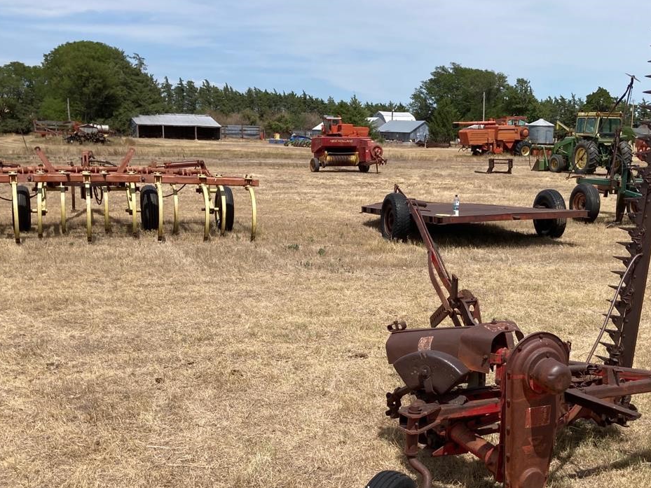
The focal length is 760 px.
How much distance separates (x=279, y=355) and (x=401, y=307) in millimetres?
1729

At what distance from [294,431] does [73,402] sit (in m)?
1.45

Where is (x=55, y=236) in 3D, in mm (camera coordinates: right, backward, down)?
(-3631, -10834, -74)

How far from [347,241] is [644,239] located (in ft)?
23.5

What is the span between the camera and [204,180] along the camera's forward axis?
35.0 ft

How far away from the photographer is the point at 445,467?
3.76m

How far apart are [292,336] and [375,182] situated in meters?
15.6

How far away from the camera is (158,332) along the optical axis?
6325 millimetres

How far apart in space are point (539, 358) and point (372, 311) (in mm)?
3958

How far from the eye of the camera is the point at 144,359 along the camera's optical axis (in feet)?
18.5

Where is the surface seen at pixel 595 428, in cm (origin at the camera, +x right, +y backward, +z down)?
(154, -418, 106)

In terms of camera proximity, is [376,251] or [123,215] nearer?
[376,251]

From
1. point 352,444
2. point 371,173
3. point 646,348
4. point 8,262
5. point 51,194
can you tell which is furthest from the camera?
point 371,173

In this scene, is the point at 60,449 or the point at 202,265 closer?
the point at 60,449

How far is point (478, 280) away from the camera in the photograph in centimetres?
808

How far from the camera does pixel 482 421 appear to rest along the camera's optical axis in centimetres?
342

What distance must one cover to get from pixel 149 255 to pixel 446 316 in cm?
588

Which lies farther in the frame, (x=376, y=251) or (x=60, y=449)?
(x=376, y=251)

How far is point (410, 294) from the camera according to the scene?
7.57 meters

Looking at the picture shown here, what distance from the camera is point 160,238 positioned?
10782 millimetres

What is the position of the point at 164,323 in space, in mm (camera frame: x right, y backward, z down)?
(-1353, -6606, 677)

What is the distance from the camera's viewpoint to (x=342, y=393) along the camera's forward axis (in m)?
4.86

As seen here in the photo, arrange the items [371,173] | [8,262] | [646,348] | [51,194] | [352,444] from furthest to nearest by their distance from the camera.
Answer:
[371,173]
[51,194]
[8,262]
[646,348]
[352,444]
